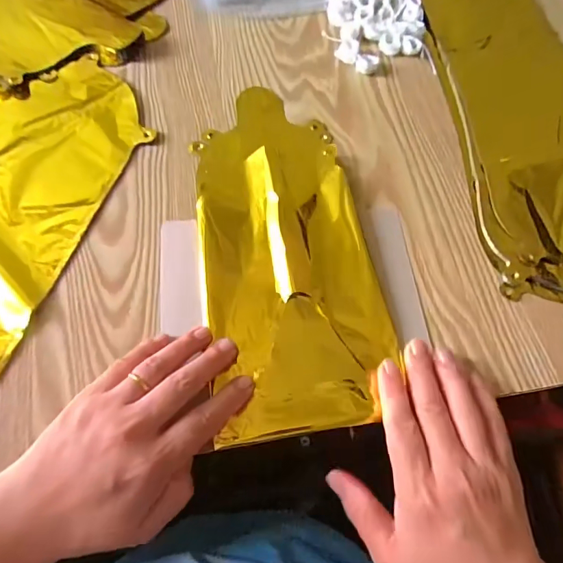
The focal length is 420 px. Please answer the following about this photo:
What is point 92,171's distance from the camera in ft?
1.155

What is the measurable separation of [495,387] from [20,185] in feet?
1.303

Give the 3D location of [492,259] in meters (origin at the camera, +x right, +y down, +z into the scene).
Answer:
(0.169, -0.017, 0.339)

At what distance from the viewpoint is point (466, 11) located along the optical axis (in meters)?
0.485

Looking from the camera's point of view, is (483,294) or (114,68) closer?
(483,294)

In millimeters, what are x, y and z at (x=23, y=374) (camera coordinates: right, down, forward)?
(-177, 64, 289)

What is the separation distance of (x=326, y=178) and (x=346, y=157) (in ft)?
0.133

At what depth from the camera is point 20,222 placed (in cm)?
32.7

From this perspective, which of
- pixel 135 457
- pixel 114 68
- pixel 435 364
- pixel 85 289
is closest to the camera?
pixel 135 457

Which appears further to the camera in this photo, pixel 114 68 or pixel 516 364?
pixel 114 68

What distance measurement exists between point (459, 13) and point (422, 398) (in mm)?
455

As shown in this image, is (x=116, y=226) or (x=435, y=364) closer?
(x=435, y=364)

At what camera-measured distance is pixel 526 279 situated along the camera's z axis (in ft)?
1.087

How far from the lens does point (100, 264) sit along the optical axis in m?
0.323

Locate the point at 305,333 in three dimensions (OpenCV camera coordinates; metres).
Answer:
(0.017, 0.037, 0.306)

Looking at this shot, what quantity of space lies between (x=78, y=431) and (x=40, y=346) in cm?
9.0

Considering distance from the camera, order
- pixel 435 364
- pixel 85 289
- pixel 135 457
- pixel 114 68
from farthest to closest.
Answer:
pixel 114 68 → pixel 85 289 → pixel 435 364 → pixel 135 457

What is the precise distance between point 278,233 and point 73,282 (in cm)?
15.8

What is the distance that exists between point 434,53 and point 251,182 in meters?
0.253

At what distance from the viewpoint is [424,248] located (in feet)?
1.119

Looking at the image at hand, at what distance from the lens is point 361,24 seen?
1.406 feet

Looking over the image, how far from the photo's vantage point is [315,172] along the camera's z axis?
348 mm

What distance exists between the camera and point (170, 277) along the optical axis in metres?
0.319
